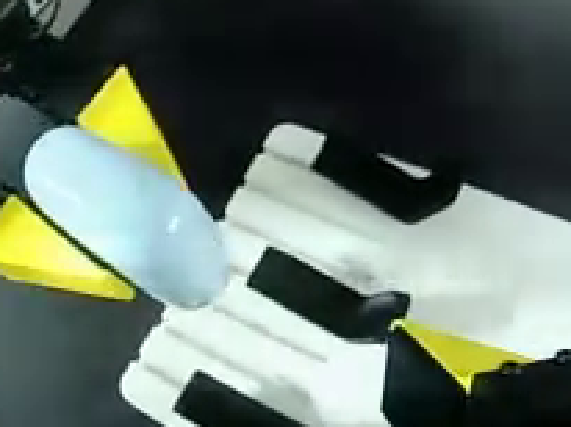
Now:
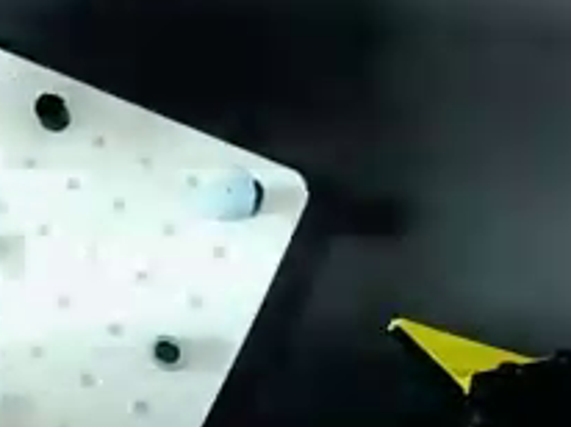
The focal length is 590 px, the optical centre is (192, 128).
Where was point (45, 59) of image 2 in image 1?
out of view
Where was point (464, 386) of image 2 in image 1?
on the gripper
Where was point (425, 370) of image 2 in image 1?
on the gripper
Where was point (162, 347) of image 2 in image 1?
out of view
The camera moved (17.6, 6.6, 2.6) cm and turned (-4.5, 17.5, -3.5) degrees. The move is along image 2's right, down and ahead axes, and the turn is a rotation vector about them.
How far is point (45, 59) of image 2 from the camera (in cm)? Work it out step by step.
Match in image 1: out of view, so can't triangulate
Depth ~ 24.8 cm
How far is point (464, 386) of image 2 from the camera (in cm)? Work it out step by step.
Match in image 1: it moves with the camera, so can't triangulate
Depth ~ 7.5 cm
